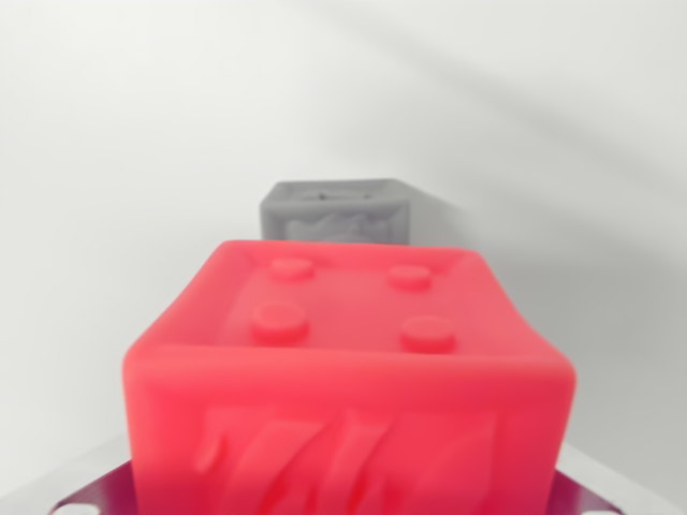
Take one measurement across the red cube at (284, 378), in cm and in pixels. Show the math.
Physical size ≈ 5.6 cm
Opposite edges: (125, 378), (573, 378)
Apparent size = 573 - 125 = 448 px
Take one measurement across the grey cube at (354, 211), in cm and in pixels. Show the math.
Physical size ≈ 5.2 cm
Opposite edges: (261, 211), (409, 211)
Apparent size = 409 - 261 = 148 px
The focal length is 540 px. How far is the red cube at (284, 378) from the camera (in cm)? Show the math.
Distance from the camera = focal length * physical size / apparent size = 540 * 5.6 / 448 = 6.8 cm
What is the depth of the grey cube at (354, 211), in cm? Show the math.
Distance from the camera = focal length * physical size / apparent size = 540 * 5.2 / 148 = 19.0 cm
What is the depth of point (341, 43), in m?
0.23
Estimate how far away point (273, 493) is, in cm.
7.3
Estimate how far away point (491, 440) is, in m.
0.07
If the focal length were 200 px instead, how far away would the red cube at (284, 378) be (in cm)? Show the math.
Distance from the camera = focal length * physical size / apparent size = 200 * 5.6 / 448 = 2.5 cm
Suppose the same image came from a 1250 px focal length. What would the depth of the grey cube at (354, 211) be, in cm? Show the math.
Distance from the camera = focal length * physical size / apparent size = 1250 * 5.2 / 148 = 43.9 cm
